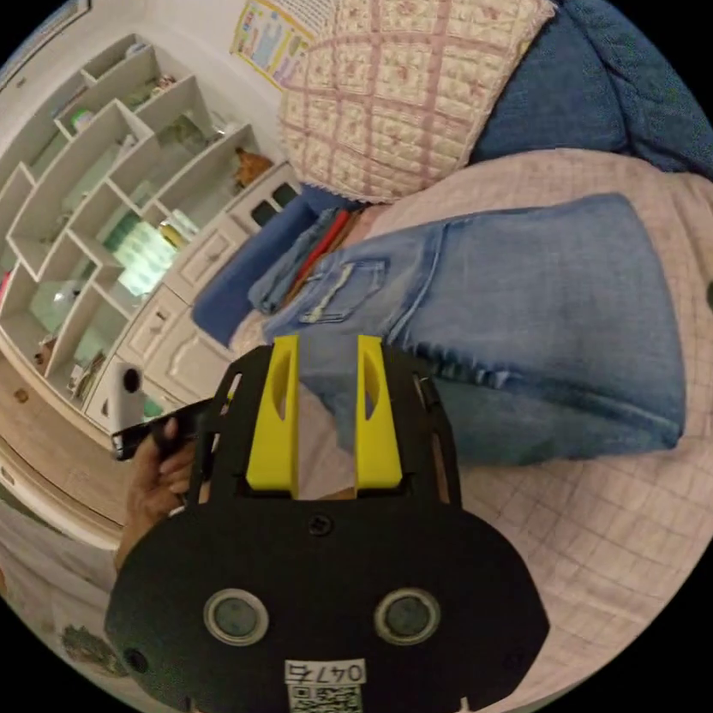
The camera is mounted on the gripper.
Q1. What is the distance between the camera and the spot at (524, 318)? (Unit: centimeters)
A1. 21.7 cm

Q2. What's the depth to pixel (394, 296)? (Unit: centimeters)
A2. 38.2 cm

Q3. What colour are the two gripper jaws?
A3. The gripper jaws are bright yellow.

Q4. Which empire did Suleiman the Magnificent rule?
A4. The Ottoman Empire

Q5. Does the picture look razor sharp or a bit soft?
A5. A bit soft and grainy

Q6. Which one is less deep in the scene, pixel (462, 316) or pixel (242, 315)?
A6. pixel (462, 316)

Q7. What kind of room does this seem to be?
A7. It looks like a bedroom, with a bed in front and a shelving unit along the wall.

